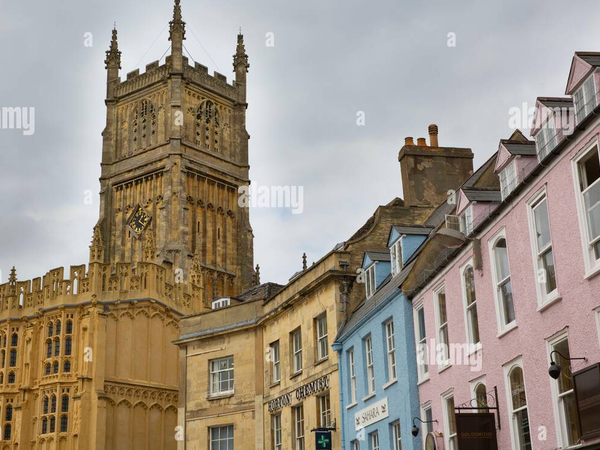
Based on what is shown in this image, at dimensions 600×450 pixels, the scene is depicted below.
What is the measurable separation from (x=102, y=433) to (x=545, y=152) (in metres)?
31.7

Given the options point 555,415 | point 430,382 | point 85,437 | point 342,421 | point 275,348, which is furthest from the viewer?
point 85,437

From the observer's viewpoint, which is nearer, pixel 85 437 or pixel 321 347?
pixel 321 347

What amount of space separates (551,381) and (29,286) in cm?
3719

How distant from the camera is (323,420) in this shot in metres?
28.6

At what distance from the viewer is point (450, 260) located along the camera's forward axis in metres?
21.3

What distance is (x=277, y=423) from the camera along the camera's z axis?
31.9 m

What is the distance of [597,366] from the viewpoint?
14.7m

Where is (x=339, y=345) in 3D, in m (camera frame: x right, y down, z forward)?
(1.21, 3.65, 27.53)

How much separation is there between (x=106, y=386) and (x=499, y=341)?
1162 inches

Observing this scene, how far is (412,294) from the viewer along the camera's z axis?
23.4 meters

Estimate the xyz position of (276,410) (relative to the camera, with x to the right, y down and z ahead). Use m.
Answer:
(-0.80, 6.46, 31.56)

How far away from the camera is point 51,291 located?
1851 inches

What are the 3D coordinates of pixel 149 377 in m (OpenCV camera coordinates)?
(-7.71, 7.84, 46.33)

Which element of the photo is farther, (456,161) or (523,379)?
(456,161)

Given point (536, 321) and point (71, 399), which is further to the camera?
point (71, 399)

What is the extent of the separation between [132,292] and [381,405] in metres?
24.9

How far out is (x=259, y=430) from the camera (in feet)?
106

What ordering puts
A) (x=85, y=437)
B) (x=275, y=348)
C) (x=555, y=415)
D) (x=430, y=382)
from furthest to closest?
(x=85, y=437) > (x=275, y=348) > (x=430, y=382) > (x=555, y=415)

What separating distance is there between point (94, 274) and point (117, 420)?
7.43 metres

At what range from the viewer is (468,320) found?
2049 centimetres

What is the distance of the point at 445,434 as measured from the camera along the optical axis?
69.7 ft

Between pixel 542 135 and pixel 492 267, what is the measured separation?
303 cm
